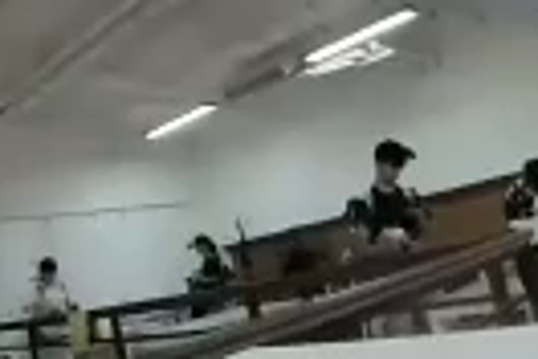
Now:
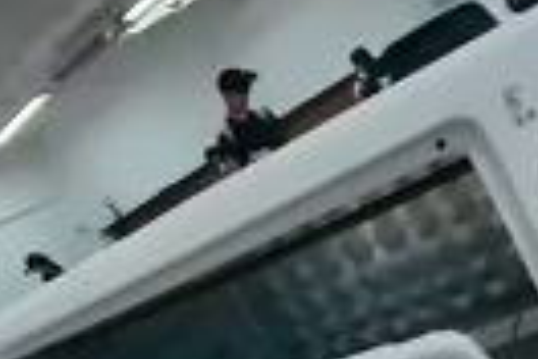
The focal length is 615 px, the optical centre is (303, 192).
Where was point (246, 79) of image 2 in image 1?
[404, 156]
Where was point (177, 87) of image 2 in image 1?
[337, 139]
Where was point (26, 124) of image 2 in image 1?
[185, 127]
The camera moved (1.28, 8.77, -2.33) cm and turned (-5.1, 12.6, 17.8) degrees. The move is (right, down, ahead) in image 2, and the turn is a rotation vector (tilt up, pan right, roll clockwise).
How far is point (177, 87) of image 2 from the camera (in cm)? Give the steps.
Match in image 1: (337, 139)
Lens distortion: small
With the camera's turn undone = (337, 139) rotated by (5.1, -12.6, -17.8) degrees = (175, 96)
Shift in y = 96 − 87 = 9 px, too small to triangulate
Estimated depth ≈ 587.0 cm
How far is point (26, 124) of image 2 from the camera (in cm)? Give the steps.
Match in image 1: (185, 127)
Lens distortion: too large to triangulate
Estimated depth ≈ 609.1 cm
